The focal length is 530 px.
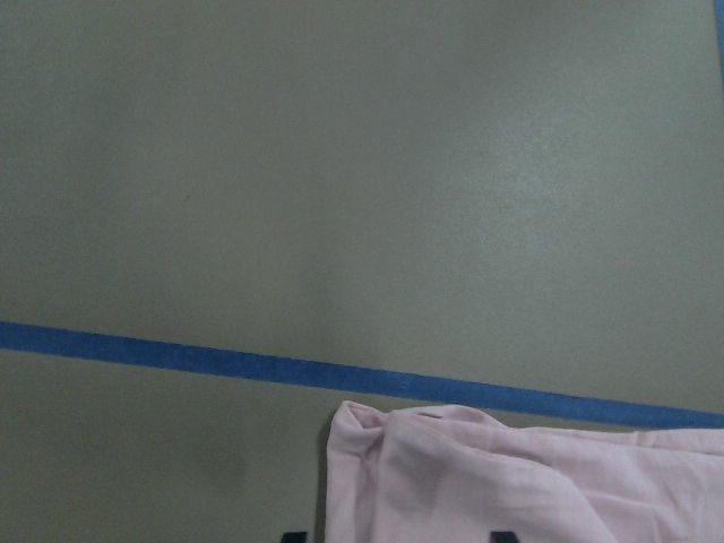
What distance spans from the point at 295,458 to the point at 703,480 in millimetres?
170

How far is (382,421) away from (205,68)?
0.173m

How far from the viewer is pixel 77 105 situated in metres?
0.224

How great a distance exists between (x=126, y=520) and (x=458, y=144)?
20.6 cm

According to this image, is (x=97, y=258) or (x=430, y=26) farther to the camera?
(x=430, y=26)

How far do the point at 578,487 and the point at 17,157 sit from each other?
26.4 cm

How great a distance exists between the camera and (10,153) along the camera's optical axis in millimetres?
215

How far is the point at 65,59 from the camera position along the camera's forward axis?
22.9 centimetres

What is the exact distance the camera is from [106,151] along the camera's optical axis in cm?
22.1

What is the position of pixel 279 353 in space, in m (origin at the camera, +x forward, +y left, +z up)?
(0.209, 0.033, -0.031)

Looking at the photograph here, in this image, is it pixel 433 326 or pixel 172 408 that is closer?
pixel 172 408

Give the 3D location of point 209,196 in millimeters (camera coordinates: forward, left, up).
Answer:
(222, 64, 33)

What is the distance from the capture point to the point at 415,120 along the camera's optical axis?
0.807 feet

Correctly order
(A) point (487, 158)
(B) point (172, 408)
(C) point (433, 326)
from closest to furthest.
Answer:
(B) point (172, 408) < (C) point (433, 326) < (A) point (487, 158)

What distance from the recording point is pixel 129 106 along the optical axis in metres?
0.228

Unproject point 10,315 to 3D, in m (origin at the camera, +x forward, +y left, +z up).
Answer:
(0.199, 0.134, -0.015)

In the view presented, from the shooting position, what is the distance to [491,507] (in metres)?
0.203

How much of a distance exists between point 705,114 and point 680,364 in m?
0.135

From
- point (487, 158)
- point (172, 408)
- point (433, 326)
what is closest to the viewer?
point (172, 408)

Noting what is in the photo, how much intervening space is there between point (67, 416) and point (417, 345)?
0.445ft

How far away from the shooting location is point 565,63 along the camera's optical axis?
0.267 metres

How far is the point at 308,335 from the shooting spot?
0.698 ft

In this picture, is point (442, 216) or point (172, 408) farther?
point (442, 216)
